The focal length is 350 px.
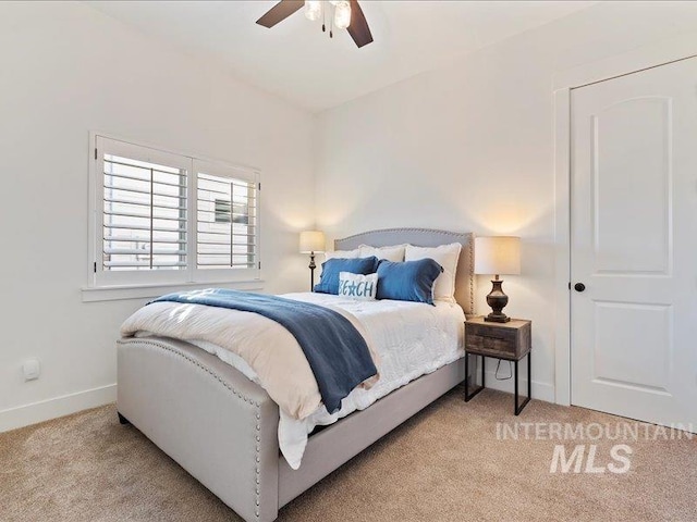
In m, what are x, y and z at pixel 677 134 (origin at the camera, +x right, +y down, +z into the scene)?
(2.13, -0.82, 2.29)

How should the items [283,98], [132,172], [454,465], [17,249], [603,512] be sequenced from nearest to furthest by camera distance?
[603,512], [454,465], [17,249], [132,172], [283,98]

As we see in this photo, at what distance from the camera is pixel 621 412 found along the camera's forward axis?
97.1 inches

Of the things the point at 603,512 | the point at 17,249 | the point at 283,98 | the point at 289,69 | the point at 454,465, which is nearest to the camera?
the point at 603,512

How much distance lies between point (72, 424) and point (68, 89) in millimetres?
2332

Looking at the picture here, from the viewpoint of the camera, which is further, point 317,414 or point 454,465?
point 454,465

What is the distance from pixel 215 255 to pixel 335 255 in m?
1.21

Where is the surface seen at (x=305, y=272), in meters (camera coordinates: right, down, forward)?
(-0.54, 0.14, 4.41)

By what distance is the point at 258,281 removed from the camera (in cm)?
384

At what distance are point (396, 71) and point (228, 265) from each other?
254cm

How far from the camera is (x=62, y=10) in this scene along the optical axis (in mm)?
2514

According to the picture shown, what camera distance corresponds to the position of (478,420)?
241cm

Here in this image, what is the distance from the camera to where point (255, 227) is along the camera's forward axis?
12.5ft

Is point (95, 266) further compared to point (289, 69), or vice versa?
point (289, 69)

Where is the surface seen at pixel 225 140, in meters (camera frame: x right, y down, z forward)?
(-1.22, -1.20, 3.53)

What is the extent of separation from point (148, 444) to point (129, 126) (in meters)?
2.36

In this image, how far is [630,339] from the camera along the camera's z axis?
2.45 metres

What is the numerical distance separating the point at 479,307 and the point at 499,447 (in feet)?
4.17

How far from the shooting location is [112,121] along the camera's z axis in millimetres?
2756

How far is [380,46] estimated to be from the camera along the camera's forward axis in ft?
10.0

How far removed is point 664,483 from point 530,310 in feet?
4.32

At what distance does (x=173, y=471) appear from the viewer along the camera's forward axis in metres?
1.81

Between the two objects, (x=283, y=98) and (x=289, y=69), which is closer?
(x=289, y=69)
